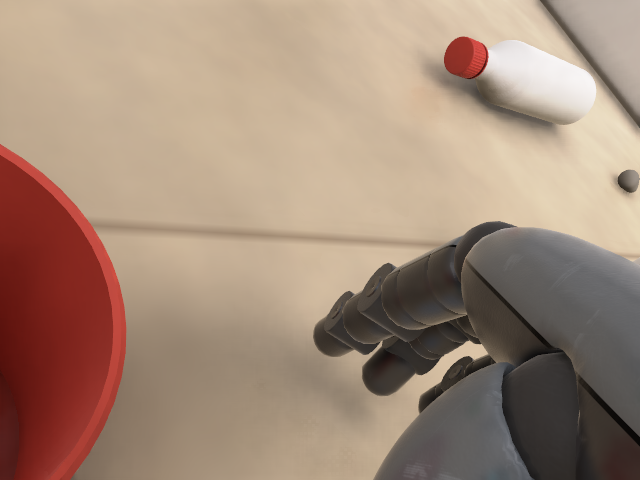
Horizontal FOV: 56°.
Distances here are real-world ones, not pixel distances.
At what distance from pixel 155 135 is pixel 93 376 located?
0.167m

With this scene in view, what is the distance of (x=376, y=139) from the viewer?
377 millimetres

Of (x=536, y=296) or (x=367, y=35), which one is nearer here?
(x=536, y=296)

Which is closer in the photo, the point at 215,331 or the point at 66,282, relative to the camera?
the point at 66,282

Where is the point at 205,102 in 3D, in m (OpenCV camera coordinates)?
(-0.057, -0.069, 0.299)

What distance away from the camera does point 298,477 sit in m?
0.206

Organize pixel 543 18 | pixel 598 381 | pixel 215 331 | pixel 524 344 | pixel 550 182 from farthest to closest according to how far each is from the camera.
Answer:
1. pixel 543 18
2. pixel 550 182
3. pixel 215 331
4. pixel 524 344
5. pixel 598 381

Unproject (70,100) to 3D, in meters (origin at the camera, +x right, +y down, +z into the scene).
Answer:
(-0.103, -0.058, 0.248)

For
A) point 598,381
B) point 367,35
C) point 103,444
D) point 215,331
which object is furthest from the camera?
point 367,35

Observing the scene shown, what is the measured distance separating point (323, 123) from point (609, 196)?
1.161ft

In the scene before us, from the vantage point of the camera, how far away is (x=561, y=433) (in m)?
0.077

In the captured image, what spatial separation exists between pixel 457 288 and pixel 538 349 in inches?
1.95

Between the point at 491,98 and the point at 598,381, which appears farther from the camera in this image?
the point at 491,98

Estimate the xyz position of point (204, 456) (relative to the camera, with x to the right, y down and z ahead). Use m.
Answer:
(-0.037, 0.069, 0.191)

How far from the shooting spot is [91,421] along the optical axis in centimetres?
10.2

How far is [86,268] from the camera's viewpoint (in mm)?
125

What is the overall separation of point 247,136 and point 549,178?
0.311 m

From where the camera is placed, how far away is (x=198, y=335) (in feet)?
0.710

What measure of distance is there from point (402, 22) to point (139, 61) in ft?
1.006

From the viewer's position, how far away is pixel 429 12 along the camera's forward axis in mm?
588

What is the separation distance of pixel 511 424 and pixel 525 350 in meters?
0.016

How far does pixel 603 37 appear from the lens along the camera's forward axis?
84.6 cm

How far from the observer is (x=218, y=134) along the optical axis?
0.290m
